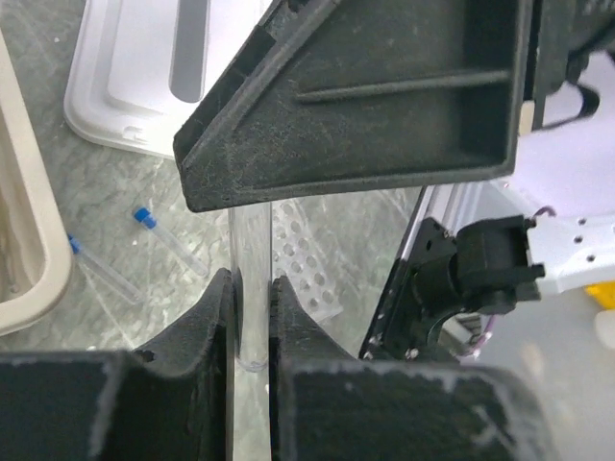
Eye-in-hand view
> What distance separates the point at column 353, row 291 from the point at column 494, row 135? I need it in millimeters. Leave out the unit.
375
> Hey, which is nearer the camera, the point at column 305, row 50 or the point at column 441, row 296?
point at column 305, row 50
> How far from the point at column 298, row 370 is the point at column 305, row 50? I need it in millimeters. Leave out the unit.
78
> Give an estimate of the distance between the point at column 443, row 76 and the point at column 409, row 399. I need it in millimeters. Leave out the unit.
87
